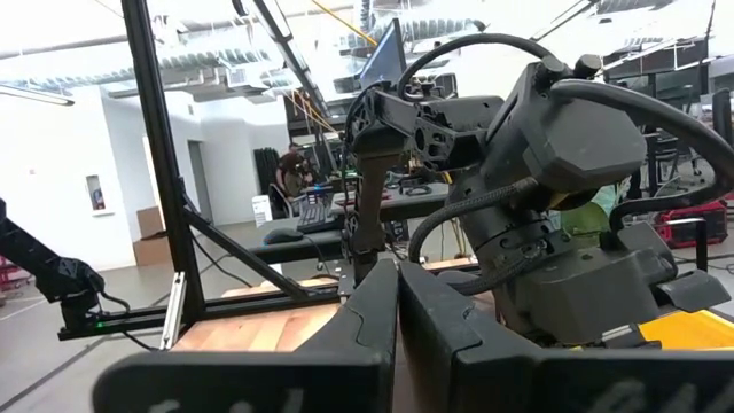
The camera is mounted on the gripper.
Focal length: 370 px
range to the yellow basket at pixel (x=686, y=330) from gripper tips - 35.1 centimetres
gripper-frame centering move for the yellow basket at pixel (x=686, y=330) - right by 26.8 centimetres, down by 15.5 centimetres
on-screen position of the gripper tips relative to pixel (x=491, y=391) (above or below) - above
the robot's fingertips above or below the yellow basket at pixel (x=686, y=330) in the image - above
